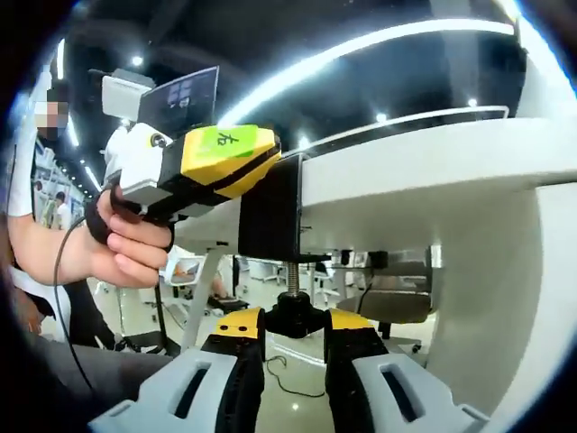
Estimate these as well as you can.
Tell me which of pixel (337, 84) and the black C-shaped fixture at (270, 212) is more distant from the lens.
My answer is pixel (337, 84).
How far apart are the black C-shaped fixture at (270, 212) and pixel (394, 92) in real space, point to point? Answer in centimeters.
Estimated: 304.8 centimeters.
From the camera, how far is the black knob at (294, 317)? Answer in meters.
0.097 meters.
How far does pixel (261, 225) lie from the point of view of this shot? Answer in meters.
0.100 meters or so.
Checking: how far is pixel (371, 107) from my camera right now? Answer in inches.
Looks like 97.4 inches.
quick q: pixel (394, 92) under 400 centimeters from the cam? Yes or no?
Yes.
